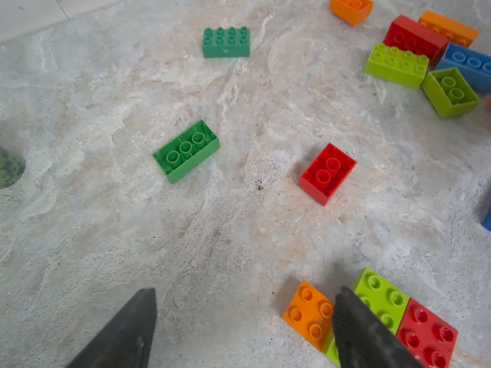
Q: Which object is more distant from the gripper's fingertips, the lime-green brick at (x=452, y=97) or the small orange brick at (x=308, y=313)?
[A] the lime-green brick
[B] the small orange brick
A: [A]
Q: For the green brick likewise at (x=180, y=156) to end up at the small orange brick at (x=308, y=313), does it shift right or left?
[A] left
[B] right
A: [B]
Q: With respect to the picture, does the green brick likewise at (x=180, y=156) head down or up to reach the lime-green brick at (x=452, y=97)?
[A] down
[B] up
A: [B]
